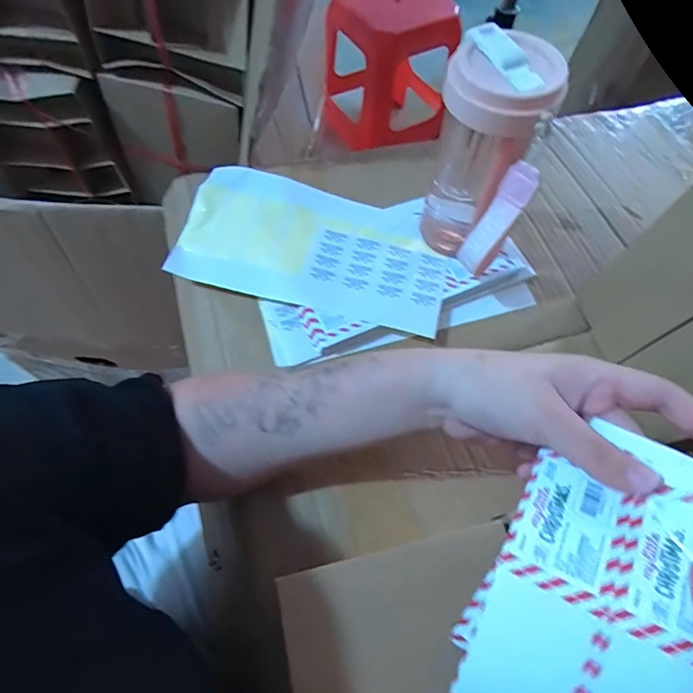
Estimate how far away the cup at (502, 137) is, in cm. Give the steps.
Opposite edges: (549, 42), (425, 242)
Real span parallel to the image plane ≈ 20.2 cm
Span in the image = √((549 - 425)² + (242 - 42)²) = 235 px
Focal length ≈ 460 px
Distance from the camera = focal length × real span / span in the image = 460 × 20.2 / 235 = 39.5 cm
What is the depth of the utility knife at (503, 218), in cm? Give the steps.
Opposite edges: (531, 165), (467, 270)
Real span parallel to the image plane ≈ 10.2 cm
Span in the image = √((531 - 467)² + (270 - 165)²) = 123 px
Distance from the camera = focal length × real span / span in the image = 460 × 10.2 / 123 = 38.1 cm
